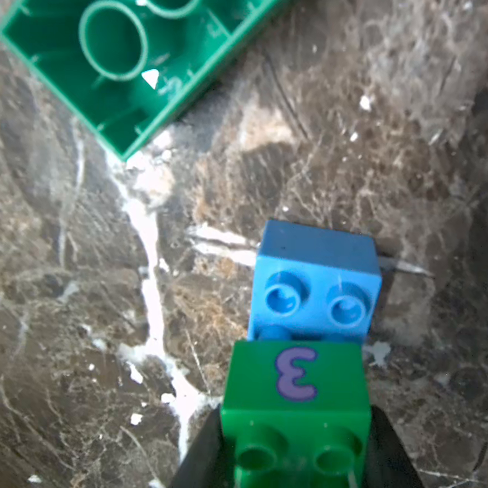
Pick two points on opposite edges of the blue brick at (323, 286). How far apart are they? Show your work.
Actual span ≈ 3.1 cm
Edge pixels: (253, 279), (379, 293)
Span in pixels = sqrt((379 - 253)^2 + (293 - 279)^2) = 127 px
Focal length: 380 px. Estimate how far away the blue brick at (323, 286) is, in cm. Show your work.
Depth = focal length * actual span / span in pixels = 380 * 3.1 / 127 = 9.3 cm
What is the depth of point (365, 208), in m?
0.106
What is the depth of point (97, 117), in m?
0.078
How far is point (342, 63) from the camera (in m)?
0.090
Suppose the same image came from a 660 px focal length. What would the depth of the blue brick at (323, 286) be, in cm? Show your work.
Depth = focal length * actual span / span in pixels = 660 * 3.1 / 127 = 16.1 cm
